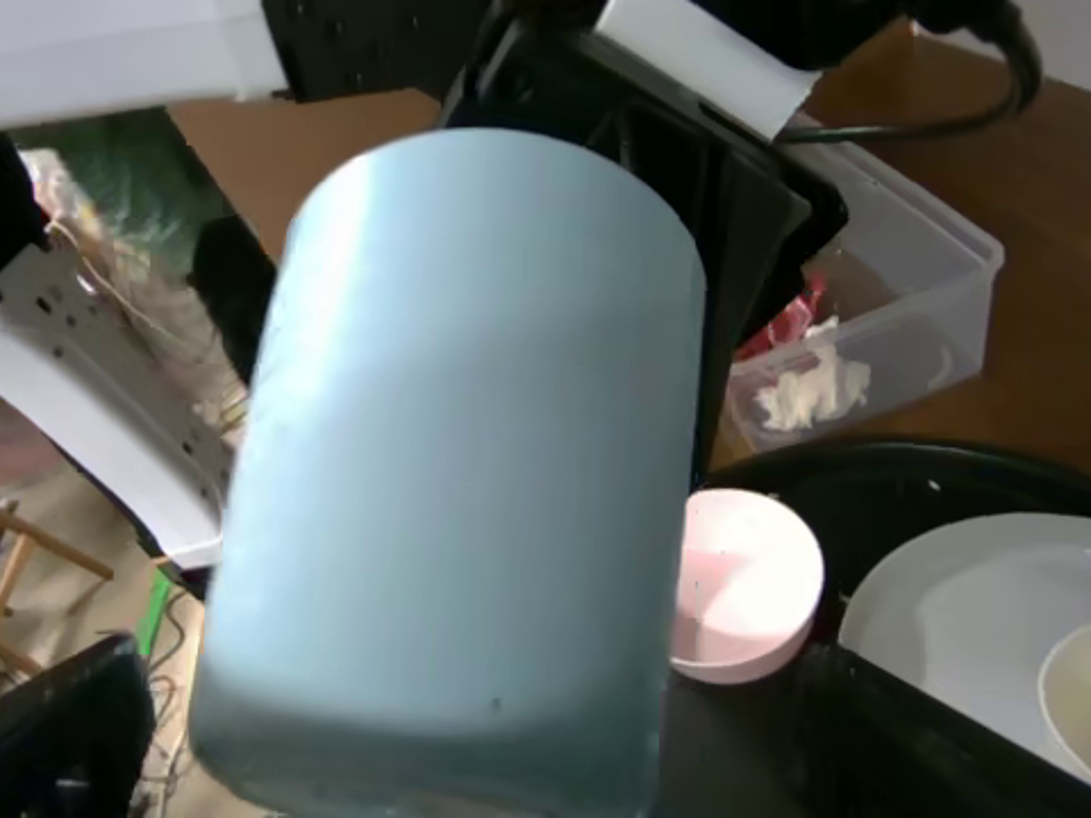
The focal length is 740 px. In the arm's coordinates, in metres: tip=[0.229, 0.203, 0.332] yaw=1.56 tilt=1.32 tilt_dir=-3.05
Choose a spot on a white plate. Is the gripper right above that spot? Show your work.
White plate: pixel (973, 598)
Going straight down, the gripper lands at: (469, 677)
Offset right in the picture ≈ 0.153 m
Offset up in the picture ≈ 0.189 m
Picture right, in the arm's axes = (cos(yaw), sin(yaw)) = (cos(1.56), sin(1.56)) = (0.011, 1.000)
Picture up, in the arm's axes = (-sin(yaw), cos(yaw)) = (-1.000, 0.011)
Move = offset right · picture right + offset up · picture up = 0.153 · (0.011, 1.000) + 0.189 · (-1.000, 0.011) = (-0.187, 0.155) m
Target = tip + move = (0.229, 0.203) + (-0.187, 0.155) = (0.042, 0.358) m
Length of the move = √((-0.187)² + 0.155²) = 0.243 m
Lined up (within 0.02 m)? 0.243 ≥ 0.02, so no
